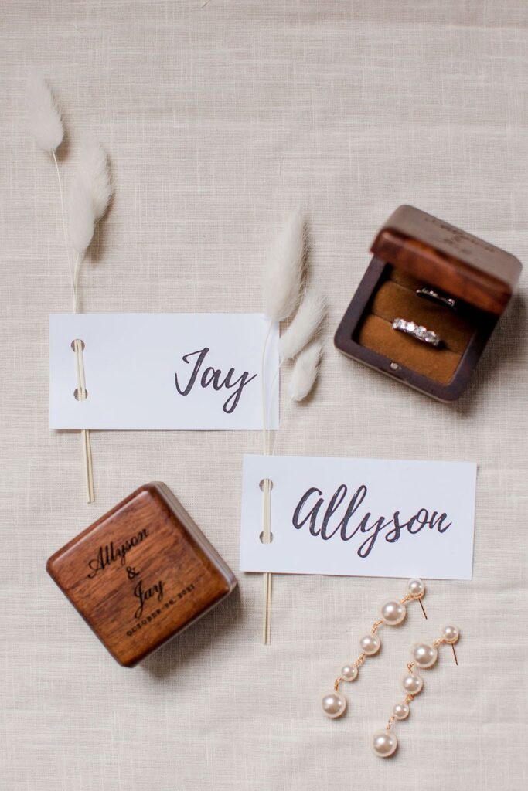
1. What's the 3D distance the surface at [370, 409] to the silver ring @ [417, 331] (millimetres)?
39 millimetres
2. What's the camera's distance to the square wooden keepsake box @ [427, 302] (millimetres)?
389 millimetres
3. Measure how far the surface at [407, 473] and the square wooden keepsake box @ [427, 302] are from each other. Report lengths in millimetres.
67 millimetres
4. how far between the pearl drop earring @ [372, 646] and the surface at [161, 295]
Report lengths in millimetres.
158 millimetres
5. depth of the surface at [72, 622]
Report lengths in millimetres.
409 millimetres
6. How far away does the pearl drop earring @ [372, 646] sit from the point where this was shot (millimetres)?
402 millimetres
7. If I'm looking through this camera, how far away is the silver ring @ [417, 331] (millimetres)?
384 millimetres
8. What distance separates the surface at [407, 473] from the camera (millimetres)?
405 millimetres
